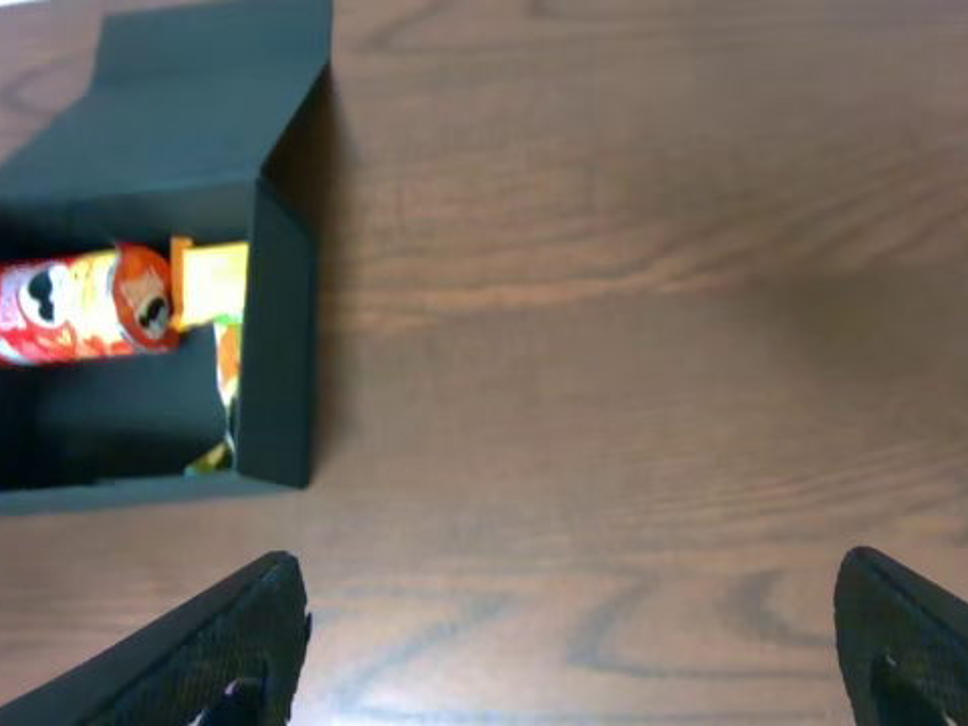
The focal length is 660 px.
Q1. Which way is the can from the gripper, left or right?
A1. Left.

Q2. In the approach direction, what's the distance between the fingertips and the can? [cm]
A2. 28.9 cm.

